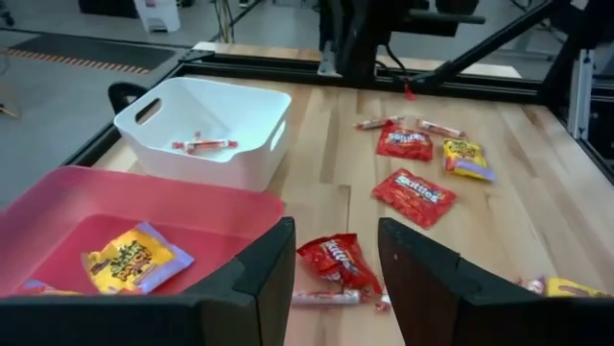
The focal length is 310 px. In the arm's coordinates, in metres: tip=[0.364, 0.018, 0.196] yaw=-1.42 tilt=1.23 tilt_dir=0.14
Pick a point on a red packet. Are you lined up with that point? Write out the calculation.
Red packet: at (336, 261)
Spot straight below the gripper: below the picture
Offset right in the picture ≈ 0.022 m
Offset up in the picture ≈ 0.111 m
Picture right, in the arm's axes = (cos(yaw), sin(yaw)) = (cos(-1.42), sin(-1.42)) = (0.150, -0.989)
Picture up, in the arm's axes = (-sin(yaw), cos(yaw)) = (0.989, 0.150)
Move = offset right × picture right + offset up × picture up = 0.022 × (0.150, -0.989) + 0.111 × (0.989, 0.150) = (0.113, -0.005) m
New position = tip + move = (0.364, 0.018) + (0.113, -0.005) = (0.477, 0.013) m
Distance to move = √(0.113² + (-0.005)²) = 0.113 m
Lined up (within 0.02 m)? 0.113 ≥ 0.02, so no
